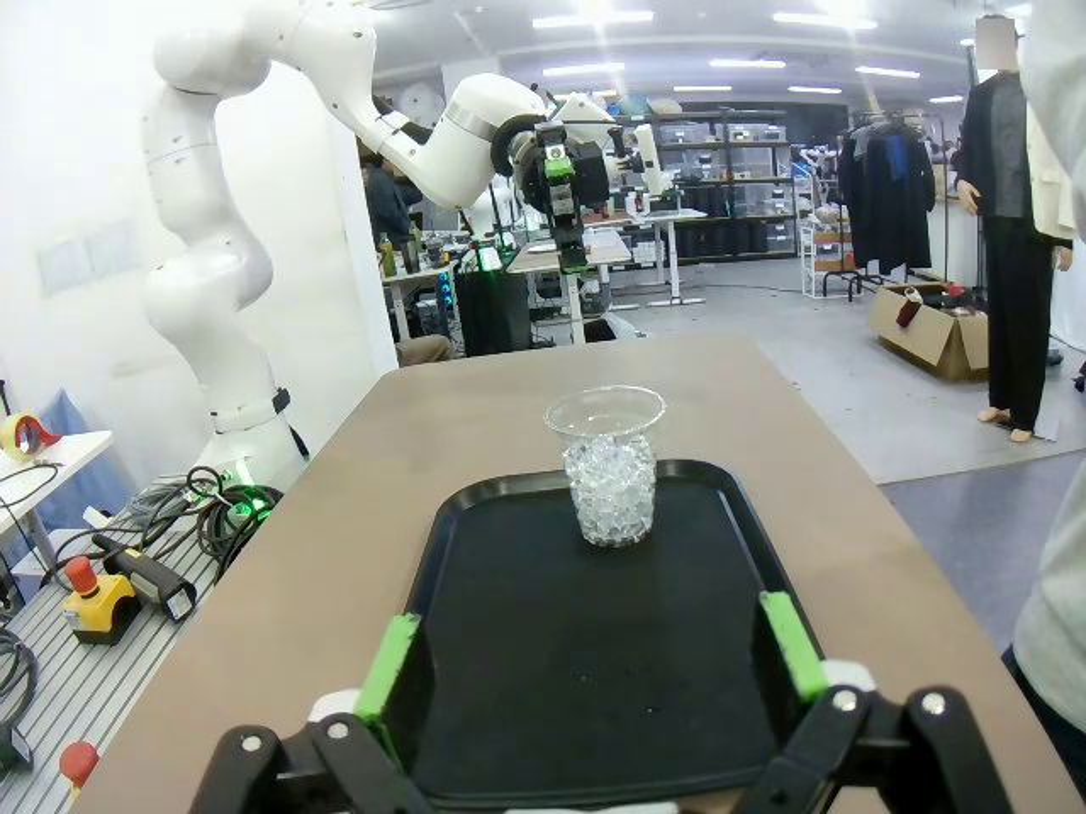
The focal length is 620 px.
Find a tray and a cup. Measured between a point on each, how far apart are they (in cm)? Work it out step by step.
Tray: pixel (598, 685), depth ≈ 32.9 cm
Cup: pixel (601, 424), depth ≈ 45.6 cm
Difference in the image plane ≈ 14.9 cm
Depth difference = 45.6 − 32.9 = 12.7 cm
Distance = √(difference in the image plane² + depth difference²) = √(14.9² + 12.7²) = 19.6 cm
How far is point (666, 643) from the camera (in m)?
0.35
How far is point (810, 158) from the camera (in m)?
5.35
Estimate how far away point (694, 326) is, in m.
4.21
